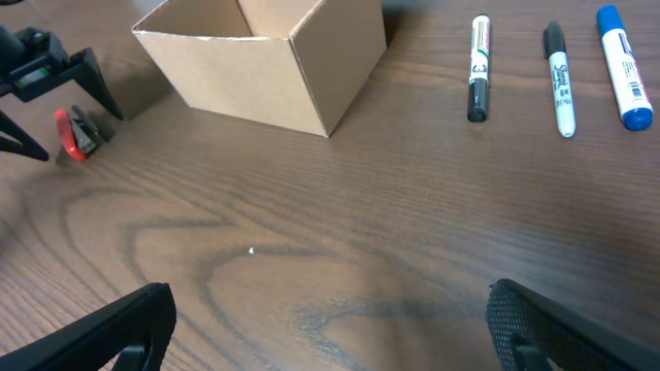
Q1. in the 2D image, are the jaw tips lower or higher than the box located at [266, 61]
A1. lower

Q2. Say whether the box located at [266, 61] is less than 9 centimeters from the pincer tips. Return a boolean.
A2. false

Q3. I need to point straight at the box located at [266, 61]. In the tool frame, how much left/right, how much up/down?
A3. 4.6 centimeters to the left, 5.1 centimeters up

